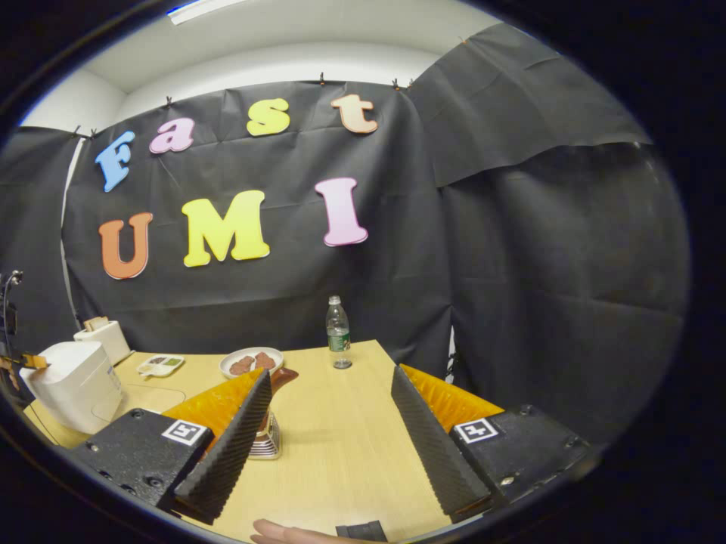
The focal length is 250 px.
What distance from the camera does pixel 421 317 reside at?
100.2 cm

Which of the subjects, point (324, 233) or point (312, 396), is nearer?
point (312, 396)

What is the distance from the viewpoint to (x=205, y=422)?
6.7 cm

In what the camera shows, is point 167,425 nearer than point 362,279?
Yes

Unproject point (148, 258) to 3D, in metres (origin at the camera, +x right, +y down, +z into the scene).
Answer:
(-0.835, -0.071, 0.677)

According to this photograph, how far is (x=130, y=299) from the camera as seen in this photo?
2.083 feet

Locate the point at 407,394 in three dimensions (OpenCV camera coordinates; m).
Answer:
(0.027, 0.076, 0.118)

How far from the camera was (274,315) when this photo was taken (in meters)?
0.843

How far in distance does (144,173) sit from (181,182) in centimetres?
23.6

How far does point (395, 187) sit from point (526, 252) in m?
0.581

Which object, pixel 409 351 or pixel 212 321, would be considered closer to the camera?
pixel 212 321

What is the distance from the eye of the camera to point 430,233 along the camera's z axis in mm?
965

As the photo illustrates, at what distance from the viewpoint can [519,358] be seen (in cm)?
64.3

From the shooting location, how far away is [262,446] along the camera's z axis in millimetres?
261

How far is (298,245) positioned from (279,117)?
66.1cm

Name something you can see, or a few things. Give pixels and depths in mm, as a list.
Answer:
- wooden spoon [279, 378]: 283 mm
- chopstick holder [267, 440]: 266 mm

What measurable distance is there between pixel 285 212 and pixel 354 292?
43.3cm

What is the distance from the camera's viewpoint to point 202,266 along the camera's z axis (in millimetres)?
764
